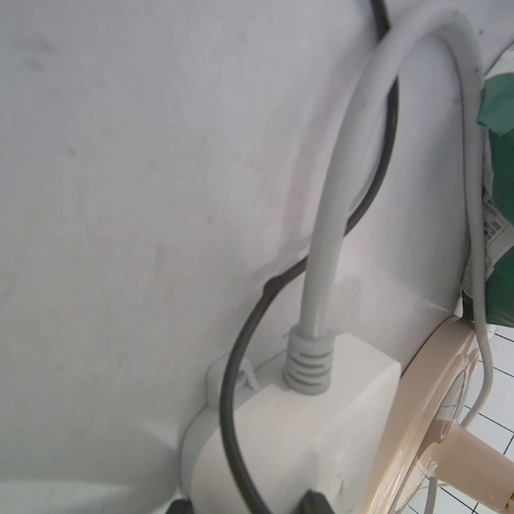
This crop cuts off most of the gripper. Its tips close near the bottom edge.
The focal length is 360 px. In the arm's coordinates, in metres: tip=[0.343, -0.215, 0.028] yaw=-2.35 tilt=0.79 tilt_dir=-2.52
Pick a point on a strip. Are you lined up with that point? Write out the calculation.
Strip: pixel (286, 428)
Going straight down, the gripper lands at: (223, 507)
Offset right in the image ≈ 0.014 m
Offset up in the image ≈ 0.025 m
Image right, in the arm's axes = (cos(yaw), sin(yaw)) = (cos(-2.35), sin(-2.35)) = (-0.703, -0.711)
Image up, in the arm's axes = (-sin(yaw), cos(yaw)) = (0.711, -0.703)
Move = offset right * image right + offset up * image up = 0.014 * (-0.703, -0.711) + 0.025 * (0.711, -0.703) = (0.008, -0.028) m
New position = tip + move = (0.343, -0.215) + (0.008, -0.028) = (0.351, -0.243) m
Length of the move = sqrt(0.008^2 + (-0.028)^2) = 0.029 m
Lined up (within 0.02 m)? 0.029 >= 0.02, so no
